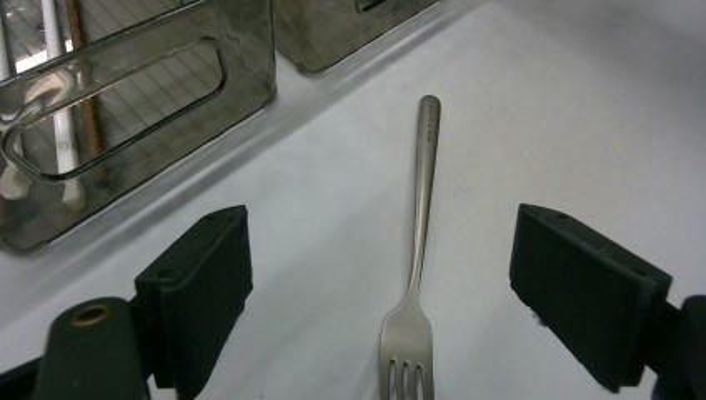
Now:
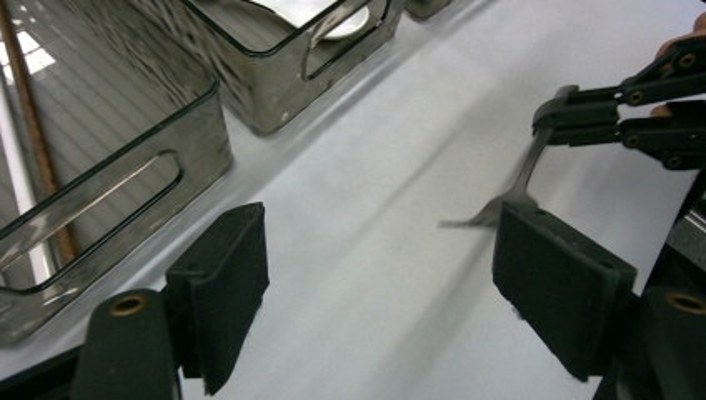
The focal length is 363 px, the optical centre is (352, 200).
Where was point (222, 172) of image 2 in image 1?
[263, 104]
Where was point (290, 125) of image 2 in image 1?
[338, 67]
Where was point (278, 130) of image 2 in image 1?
[325, 71]
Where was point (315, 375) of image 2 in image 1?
[356, 322]
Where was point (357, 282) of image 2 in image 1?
[406, 225]
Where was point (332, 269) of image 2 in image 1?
[378, 209]
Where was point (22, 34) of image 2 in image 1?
out of view
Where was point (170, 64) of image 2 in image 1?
out of view
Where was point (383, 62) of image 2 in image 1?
[436, 18]
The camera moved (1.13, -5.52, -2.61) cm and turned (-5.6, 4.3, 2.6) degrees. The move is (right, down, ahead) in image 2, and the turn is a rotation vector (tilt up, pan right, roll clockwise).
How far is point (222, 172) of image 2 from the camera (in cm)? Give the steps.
Same point in image 1: (263, 104)
Lens distortion: small
Without the rotation = (263, 104) rotated by (5.6, -4.3, -2.6) degrees = (225, 67)
Shift in y = 67 - 172 = -105 px
Pixels from centre = 67 - 200 = -133 px
Depth = (focal length × move down - pixels from centre × move ahead) / shift = (363 × (-5.52) - (-133) × (-2.61)) / (-105) = (-2003.76 - 347.13) / (-105) = -2350.89 / (-105) = 22.4 cm
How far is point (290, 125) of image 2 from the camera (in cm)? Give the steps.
Same point in image 1: (338, 67)
Lens distortion: small
Without the rotation = (338, 67) rotated by (5.6, -4.3, -2.6) degrees = (302, 26)
Shift in y = 26 - 125 = -99 px
Pixels from centre = 26 - 200 = -174 px
Depth = (focal length × move down - pixels from centre × move ahead) / shift = (363 × (-5.52) - (-174) × (-2.61)) / (-99) = (-2003.76 - 454.14) / (-99) = -2457.9 / (-99) = 24.8 cm
